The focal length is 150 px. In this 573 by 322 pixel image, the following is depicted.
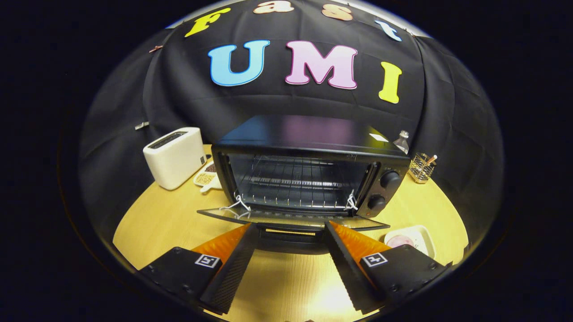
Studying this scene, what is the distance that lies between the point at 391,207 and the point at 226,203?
437 mm

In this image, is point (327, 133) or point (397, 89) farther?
point (397, 89)

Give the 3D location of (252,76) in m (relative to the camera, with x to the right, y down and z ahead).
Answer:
(-0.180, -0.487, 0.545)

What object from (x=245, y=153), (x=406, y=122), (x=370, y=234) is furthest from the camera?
(x=406, y=122)

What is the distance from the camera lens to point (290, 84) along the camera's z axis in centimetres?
58.6

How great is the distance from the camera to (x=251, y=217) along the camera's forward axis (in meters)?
0.300

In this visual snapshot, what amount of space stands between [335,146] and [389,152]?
9.6 cm

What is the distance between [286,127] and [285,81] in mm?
478

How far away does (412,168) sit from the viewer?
0.447 metres

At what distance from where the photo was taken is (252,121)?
1.060 feet

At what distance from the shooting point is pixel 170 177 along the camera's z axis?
1.110 feet

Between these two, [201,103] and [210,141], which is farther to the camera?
[210,141]

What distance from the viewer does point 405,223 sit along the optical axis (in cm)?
25.8

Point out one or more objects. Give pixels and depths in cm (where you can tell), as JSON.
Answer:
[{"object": "white plate", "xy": [422, 237]}, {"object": "little square black-and-white marker", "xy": [207, 261], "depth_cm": 5.8}, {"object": "round wooden worktop", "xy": [156, 224]}, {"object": "white sticker", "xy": [378, 138], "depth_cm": 25.1}, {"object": "food", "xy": [400, 242], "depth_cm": 21.1}, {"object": "wire rack", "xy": [296, 181]}]

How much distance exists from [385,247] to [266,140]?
8.28 inches

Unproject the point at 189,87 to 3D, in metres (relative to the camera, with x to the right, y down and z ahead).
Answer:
(-0.520, -0.467, 0.508)

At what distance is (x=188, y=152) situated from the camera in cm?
38.6

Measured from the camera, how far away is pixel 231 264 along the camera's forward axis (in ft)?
0.217
